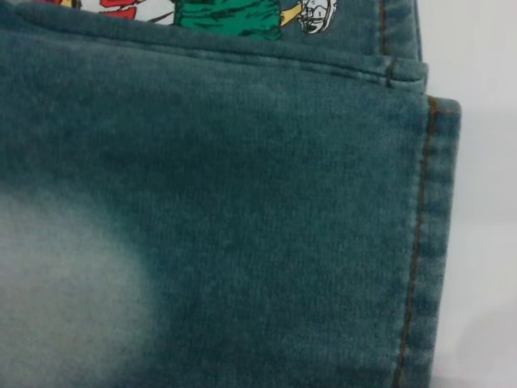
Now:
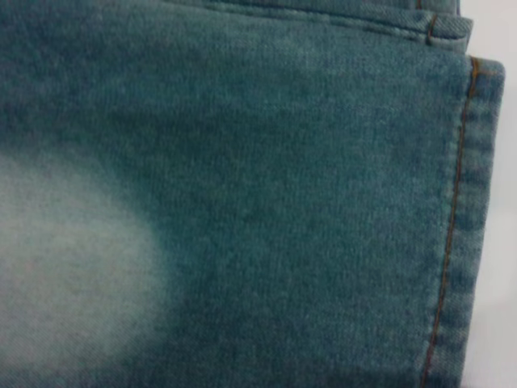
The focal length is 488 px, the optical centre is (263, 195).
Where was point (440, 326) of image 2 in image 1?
[407, 349]
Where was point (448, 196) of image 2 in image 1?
[412, 226]
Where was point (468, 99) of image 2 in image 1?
[429, 135]
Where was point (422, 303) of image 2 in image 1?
[390, 326]
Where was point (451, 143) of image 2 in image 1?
[414, 176]
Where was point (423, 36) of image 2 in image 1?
[384, 79]
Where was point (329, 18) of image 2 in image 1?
[299, 64]
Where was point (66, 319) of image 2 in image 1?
[61, 346]
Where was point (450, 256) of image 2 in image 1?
[414, 282]
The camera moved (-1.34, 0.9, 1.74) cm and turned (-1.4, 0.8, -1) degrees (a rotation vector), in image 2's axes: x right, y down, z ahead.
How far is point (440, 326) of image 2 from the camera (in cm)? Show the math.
Match in image 1: (407, 349)
Lens distortion: small
With the camera's turn undone = (407, 349) rotated by (1.4, -0.8, 1) degrees = (396, 338)
Disparity in x = 396 - 440 = -44 px
Pixels from centre = 396 - 263 = 133 px
Depth = (focal length * move right - pixels from centre * move ahead) / disparity = (488 * (-1.34) - 133 * 1.74) / (-44) = (-653.92 - 231.42) / (-44) = -885.34 / (-44) = 20.1 cm
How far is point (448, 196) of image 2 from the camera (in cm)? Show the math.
Match in image 1: (412, 226)
Lens distortion: small
With the camera's turn undone = (412, 226) rotated by (1.4, -0.8, 1) degrees = (404, 216)
Disparity in x = 404 - 448 = -44 px
Pixels from centre = 404 - 263 = 141 px
Depth = (focal length * move right - pixels from centre * move ahead) / disparity = (488 * (-1.34) - 141 * 1.74) / (-44) = (-653.92 - 245.34) / (-44) = -899.26 / (-44) = 20.4 cm
